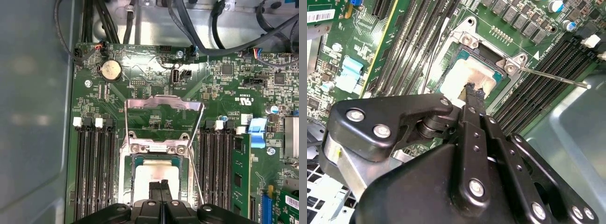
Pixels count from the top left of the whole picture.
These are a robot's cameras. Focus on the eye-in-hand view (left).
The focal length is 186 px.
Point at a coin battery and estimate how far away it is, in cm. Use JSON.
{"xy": [111, 70], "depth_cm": 18.7}
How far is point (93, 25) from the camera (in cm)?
21.1
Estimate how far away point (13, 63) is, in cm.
10.7
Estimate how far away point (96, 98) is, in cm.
19.1
